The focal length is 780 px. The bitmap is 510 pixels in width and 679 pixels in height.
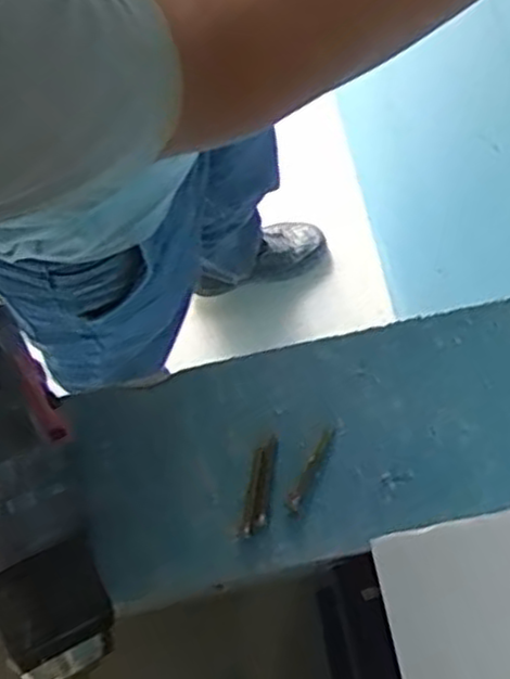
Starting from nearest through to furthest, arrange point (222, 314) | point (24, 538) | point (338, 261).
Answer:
point (24, 538) < point (222, 314) < point (338, 261)

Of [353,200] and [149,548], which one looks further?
[353,200]

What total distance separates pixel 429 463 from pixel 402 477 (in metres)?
0.013

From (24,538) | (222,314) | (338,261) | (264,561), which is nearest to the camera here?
(24,538)

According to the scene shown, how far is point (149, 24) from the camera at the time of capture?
0.991ft

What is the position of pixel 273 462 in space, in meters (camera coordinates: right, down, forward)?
(0.008, 0.052, 0.327)

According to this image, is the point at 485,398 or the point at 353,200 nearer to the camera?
the point at 485,398

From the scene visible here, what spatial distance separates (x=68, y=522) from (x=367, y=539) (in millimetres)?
118

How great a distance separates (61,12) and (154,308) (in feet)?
1.700

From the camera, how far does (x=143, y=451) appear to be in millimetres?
334

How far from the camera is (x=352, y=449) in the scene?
0.327m

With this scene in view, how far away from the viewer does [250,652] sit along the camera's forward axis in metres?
1.242

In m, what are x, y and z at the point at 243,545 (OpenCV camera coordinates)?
(-0.005, 0.083, 0.317)

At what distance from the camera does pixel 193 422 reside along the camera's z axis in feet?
1.102

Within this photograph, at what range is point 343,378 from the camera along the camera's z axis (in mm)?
336

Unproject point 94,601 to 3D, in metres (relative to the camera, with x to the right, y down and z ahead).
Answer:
(-0.057, 0.094, 0.283)

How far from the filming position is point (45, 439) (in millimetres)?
287

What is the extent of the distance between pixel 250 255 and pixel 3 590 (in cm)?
107.9

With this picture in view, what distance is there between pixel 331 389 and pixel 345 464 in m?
0.032

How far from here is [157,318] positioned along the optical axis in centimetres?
79.3

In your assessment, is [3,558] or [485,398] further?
[485,398]

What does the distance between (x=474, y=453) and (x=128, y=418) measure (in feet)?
0.482

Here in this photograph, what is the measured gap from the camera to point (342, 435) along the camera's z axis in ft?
1.080
